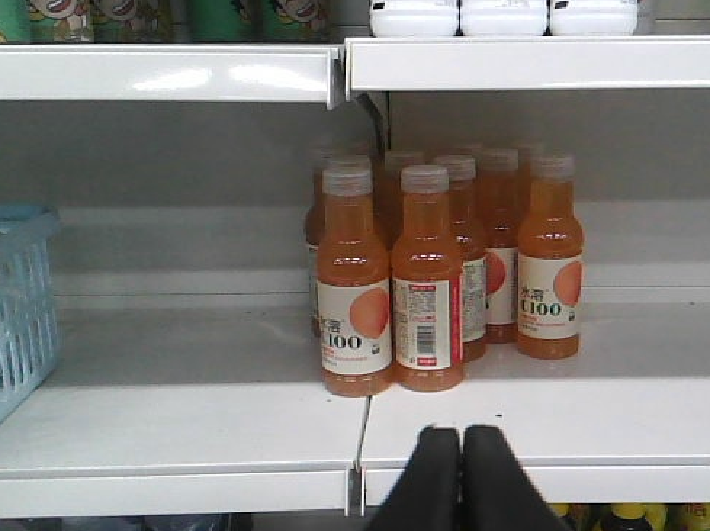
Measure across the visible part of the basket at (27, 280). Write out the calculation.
Physical span ≈ 16.9 cm
Opposite edges: (27, 206), (27, 395)
Span in the image = 395 − 206 = 189 px
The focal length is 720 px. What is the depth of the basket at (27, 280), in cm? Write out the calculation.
Depth = focal length × physical span / span in the image = 720 × 16.9 / 189 = 64.4 cm
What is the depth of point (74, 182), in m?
0.811
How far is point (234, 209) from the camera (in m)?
0.828
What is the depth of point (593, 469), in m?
0.542
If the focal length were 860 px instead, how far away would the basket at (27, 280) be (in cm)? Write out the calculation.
Depth = focal length × physical span / span in the image = 860 × 16.9 / 189 = 76.9 cm
